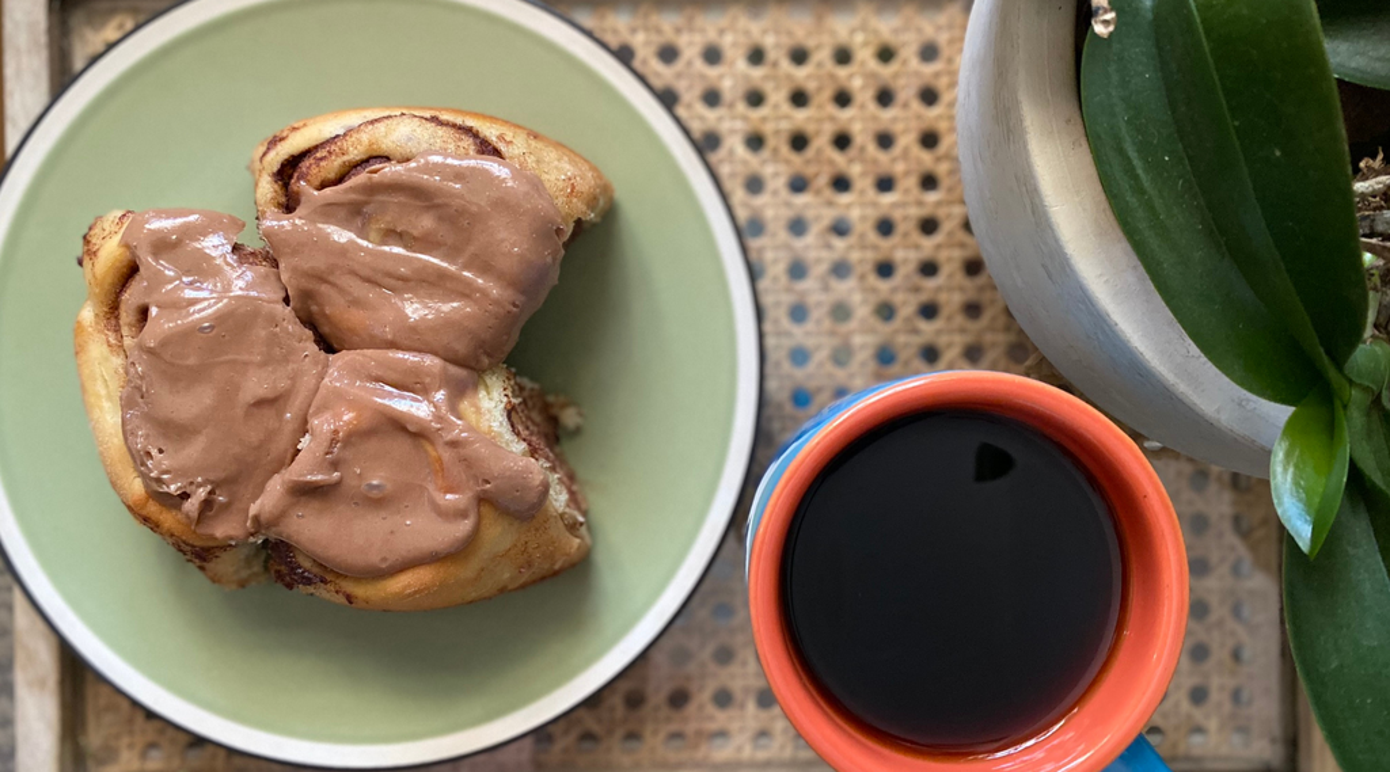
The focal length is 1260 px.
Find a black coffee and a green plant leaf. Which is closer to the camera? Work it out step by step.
Black coffee: at (952, 580), depth ≈ 30.4 cm
Green plant leaf: at (1311, 468), depth ≈ 24.9 cm
Comparison: 24.9 < 30.4
Closer: green plant leaf
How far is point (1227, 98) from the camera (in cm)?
25.1
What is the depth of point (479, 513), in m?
0.30
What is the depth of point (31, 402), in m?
0.34
